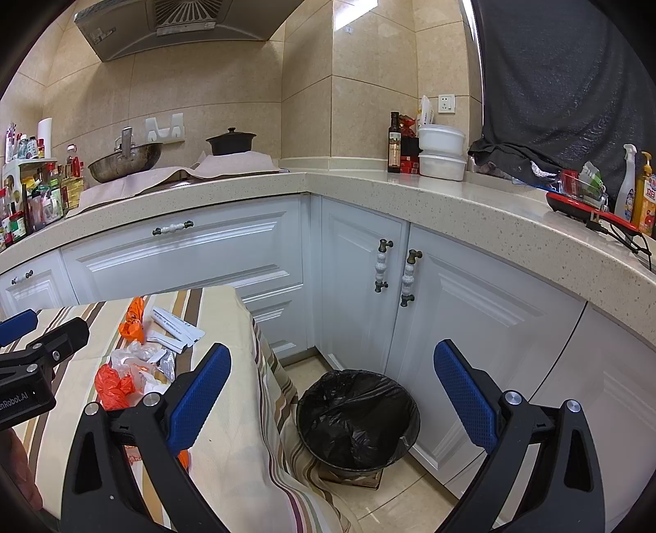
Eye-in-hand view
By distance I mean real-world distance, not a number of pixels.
As the crow flies, pixel x=213, y=268 to pixel x=287, y=200 is 11.9in.
Of the two, pixel x=213, y=268 and pixel x=369, y=223, the one nearest the camera is pixel x=369, y=223.
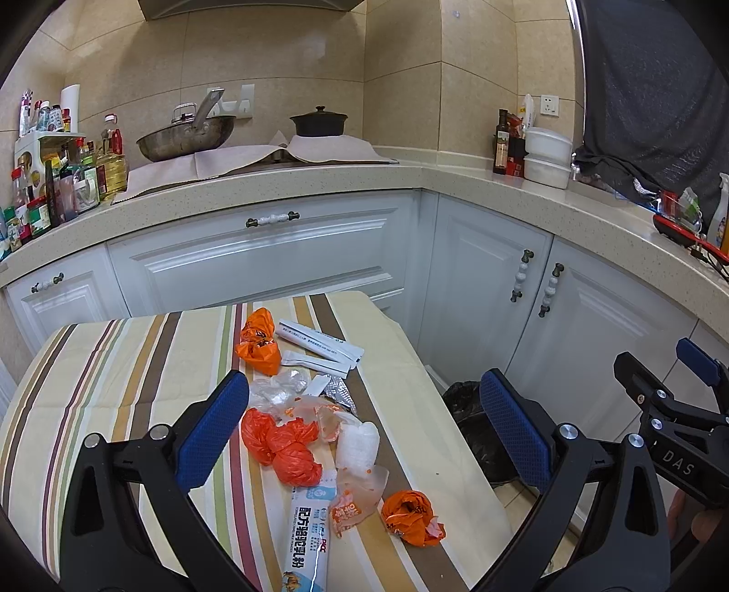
As the crow flies, pixel x=445, y=268 to pixel x=369, y=262 is 8.4in.
Of the two, pixel x=264, y=234 and pixel x=384, y=146, the one nearest the camera is pixel x=264, y=234.
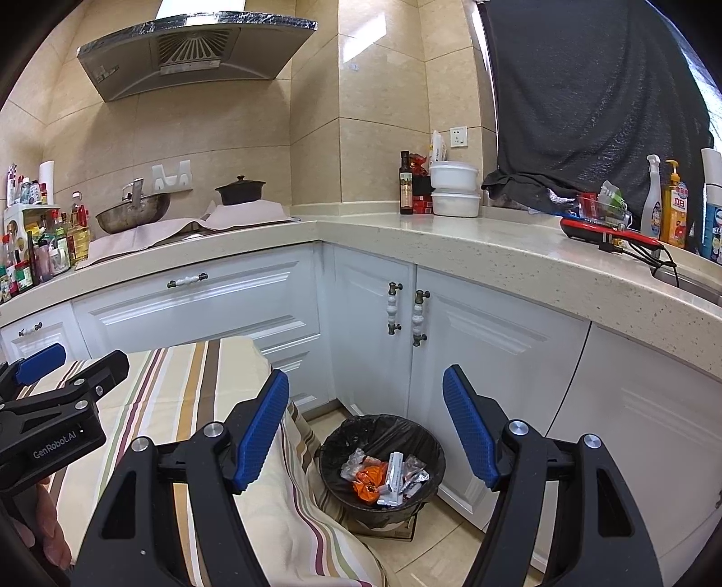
As the crow flies, pixel x=305, y=405 to pixel x=362, y=418 is 17.3in.
Of the two, pixel x=546, y=417 and pixel x=506, y=86, the one nearest the camera is pixel x=546, y=417.
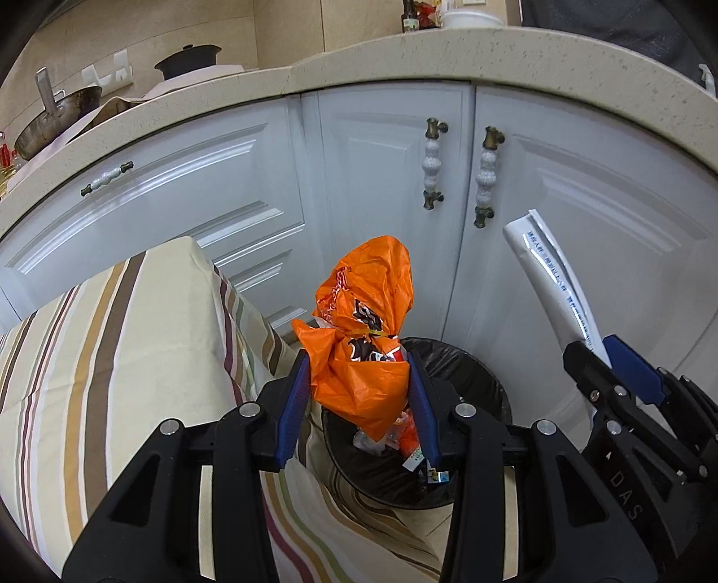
As the crow flies, pixel x=546, y=399 to pixel x=551, y=230 is 10.1in.
Of the two, pixel x=194, y=242 and pixel x=238, y=357, the one nearest the camera is pixel x=238, y=357.
